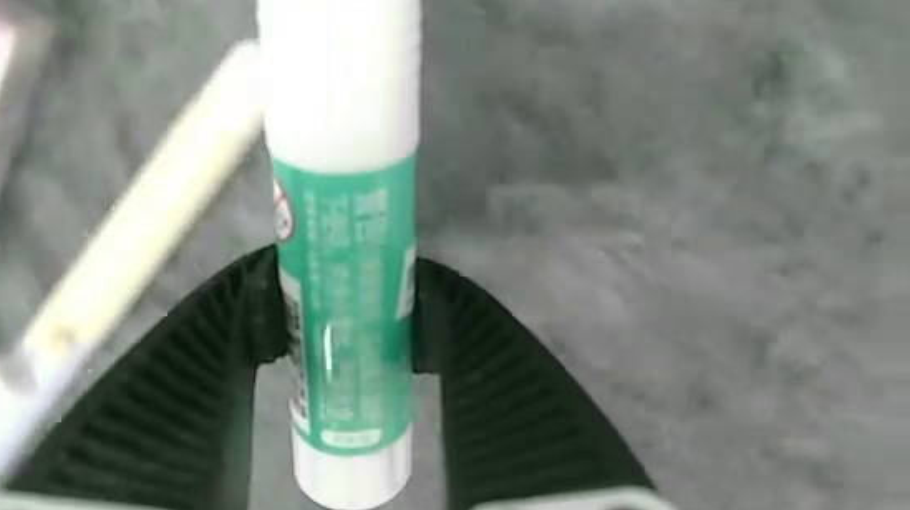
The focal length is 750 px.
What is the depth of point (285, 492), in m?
0.161
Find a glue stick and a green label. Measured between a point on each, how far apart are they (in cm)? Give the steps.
Glue stick: at (337, 24), depth ≈ 9.4 cm
Green label: at (343, 224), depth ≈ 10.7 cm
Difference in the image plane ≈ 2.6 cm
Depth difference = 10.7 - 9.4 = 1.3 cm
Distance = √(difference in the image plane² + depth difference²) = √(2.6² + 1.3²) = 2.9 cm
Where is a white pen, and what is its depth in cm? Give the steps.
Position in the image: (208, 141)
Opposite edges: (53, 290), (111, 332)
Size in the image = √((111 - 53)² + (332 - 290)²) = 72 px
Real size ≈ 1.3 cm
Depth = focal length · real size / size in the image = 750 · 1.3 / 72 = 13.5 cm
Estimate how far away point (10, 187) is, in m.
0.137
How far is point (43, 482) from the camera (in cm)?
7.9
